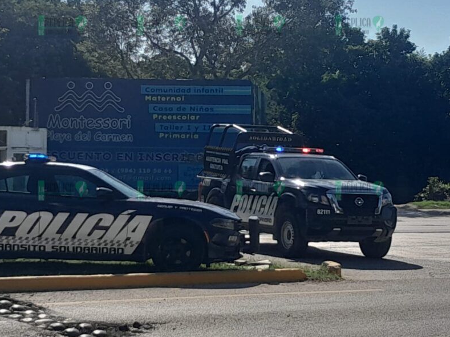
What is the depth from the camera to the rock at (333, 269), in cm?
1165.6
